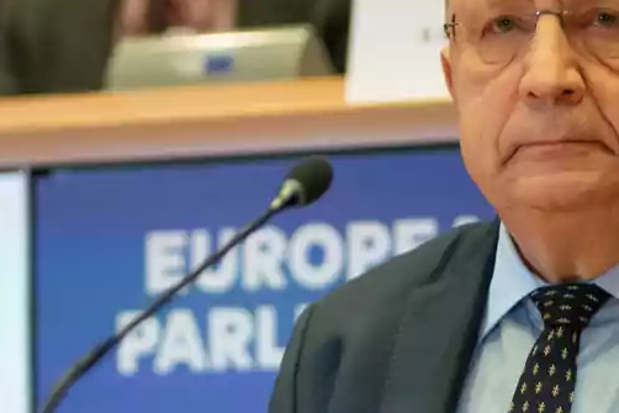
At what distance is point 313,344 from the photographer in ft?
14.5

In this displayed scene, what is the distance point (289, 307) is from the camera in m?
6.22

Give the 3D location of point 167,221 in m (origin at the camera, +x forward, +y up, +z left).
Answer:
(6.39, -0.02, 0.22)

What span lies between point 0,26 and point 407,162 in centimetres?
289

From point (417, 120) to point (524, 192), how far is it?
2.10m

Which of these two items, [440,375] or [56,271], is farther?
[56,271]

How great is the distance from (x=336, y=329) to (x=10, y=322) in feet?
7.25

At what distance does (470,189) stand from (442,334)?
195 cm

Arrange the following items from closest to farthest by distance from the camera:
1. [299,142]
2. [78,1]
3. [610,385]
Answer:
[610,385]
[299,142]
[78,1]

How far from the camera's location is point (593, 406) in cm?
396

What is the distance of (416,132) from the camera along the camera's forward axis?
617 centimetres

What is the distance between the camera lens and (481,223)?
451 centimetres

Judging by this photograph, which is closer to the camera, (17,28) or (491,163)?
(491,163)

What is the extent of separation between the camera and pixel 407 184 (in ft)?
20.3

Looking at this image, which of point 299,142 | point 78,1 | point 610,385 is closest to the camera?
point 610,385

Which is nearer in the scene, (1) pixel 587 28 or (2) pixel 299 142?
(1) pixel 587 28

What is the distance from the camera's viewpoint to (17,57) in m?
8.90

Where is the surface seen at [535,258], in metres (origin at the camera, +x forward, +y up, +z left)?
(4.20, -0.05, -0.22)

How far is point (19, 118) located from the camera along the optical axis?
6.65m

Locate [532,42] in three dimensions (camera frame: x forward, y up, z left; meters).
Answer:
(4.06, 0.16, -0.21)

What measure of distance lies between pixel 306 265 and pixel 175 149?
1.09 feet

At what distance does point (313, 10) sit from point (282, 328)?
2362 millimetres

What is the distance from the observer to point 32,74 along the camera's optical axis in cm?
881
